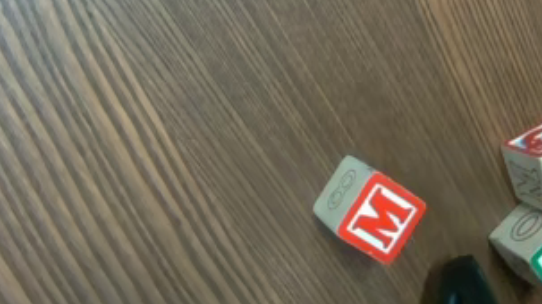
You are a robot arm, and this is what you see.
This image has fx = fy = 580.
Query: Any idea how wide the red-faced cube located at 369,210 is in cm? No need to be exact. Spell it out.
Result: four centimetres
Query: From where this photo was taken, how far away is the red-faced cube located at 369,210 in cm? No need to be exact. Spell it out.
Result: twenty-three centimetres
